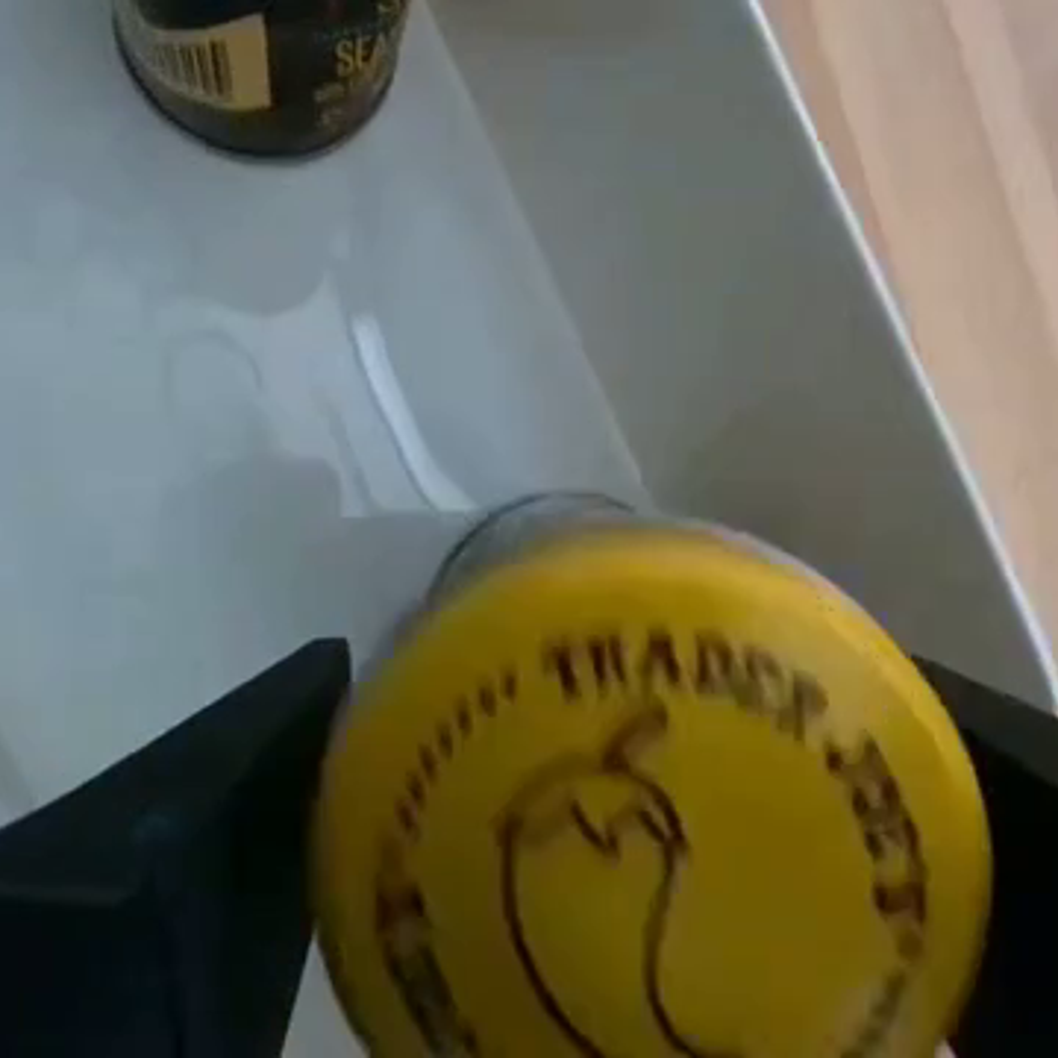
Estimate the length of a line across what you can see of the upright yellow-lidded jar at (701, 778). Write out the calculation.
Real size ~ 4.7 cm
Edge pixels: (321, 778), (977, 778)
Size in the image = 977 - 321 = 656 px
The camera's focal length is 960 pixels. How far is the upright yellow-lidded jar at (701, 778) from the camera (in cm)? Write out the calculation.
Depth = focal length * real size / size in the image = 960 * 4.7 / 656 = 6.9 cm
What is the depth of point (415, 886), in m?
0.068
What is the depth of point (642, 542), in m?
0.072
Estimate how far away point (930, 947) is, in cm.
6.7
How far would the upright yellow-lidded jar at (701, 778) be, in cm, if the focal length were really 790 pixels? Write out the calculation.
Depth = focal length * real size / size in the image = 790 * 4.7 / 656 = 5.7 cm
